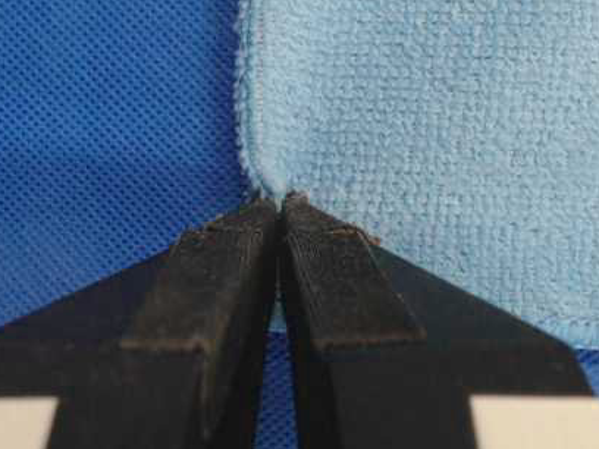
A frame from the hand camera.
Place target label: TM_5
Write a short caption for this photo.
A dark gripper pinches the edge of a light blue cloth.
What's the z-distance of pixel (66, 129) from the camera? A rough figure will do. Spell it out.
Seventeen centimetres.
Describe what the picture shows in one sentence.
Two worn black gripper fingers meet at the edge of a light blue, terry-like cloth lying on a darker blue textured surface.
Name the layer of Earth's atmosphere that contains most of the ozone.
The stratosphere
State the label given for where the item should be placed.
The item should be placed at TM_5.
How far away from the viewer does the towel near (521, 66) sit? A rough figure will do. Spell it out.
Sixteen centimetres.
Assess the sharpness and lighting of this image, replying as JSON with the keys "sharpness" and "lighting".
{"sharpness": "slightly soft, but fabric texture is visible", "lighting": "fairly even, with the gripper fingers dark"}
